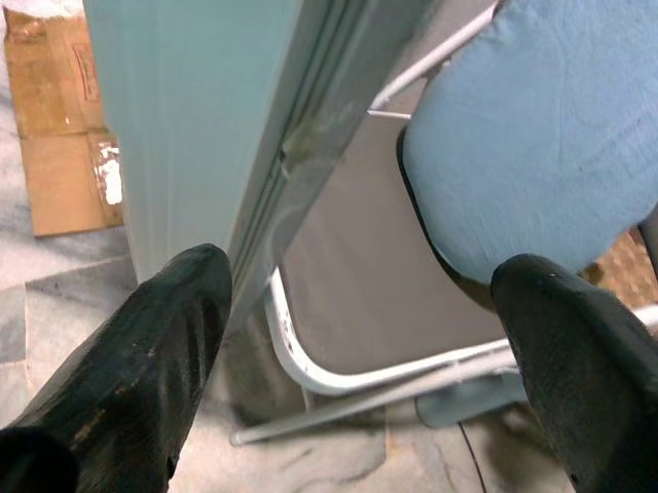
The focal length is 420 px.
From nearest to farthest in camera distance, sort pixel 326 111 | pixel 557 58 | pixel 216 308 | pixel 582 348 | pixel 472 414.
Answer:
1. pixel 582 348
2. pixel 216 308
3. pixel 326 111
4. pixel 557 58
5. pixel 472 414

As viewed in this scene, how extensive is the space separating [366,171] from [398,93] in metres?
0.16

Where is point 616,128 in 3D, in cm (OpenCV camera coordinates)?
(26.2, -10.2, 38.1)

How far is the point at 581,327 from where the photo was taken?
0.07 m

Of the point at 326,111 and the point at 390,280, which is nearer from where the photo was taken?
the point at 326,111

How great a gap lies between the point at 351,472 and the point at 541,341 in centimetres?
78.5

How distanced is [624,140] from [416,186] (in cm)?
23.1

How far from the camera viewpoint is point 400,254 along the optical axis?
50.9 centimetres

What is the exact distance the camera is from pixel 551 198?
41.7cm

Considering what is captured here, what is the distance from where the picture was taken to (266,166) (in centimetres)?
23.2

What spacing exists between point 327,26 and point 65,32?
1.14 metres

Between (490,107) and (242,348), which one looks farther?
(242,348)

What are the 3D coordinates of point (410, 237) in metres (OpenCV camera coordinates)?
(0.102, -0.003, 0.526)

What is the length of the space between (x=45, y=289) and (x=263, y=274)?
1.889 ft

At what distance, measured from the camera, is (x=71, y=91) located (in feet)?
3.07

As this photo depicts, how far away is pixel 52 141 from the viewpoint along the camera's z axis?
870 millimetres

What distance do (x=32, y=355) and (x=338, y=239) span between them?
22.32 inches

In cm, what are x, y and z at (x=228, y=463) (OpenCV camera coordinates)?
(-16.8, 37.4, 69.7)

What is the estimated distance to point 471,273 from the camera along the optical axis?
501mm

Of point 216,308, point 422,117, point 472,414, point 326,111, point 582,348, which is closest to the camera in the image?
point 582,348

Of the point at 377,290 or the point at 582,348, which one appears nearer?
the point at 582,348

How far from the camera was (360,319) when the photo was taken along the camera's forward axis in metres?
0.45

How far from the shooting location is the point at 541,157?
42.5 cm
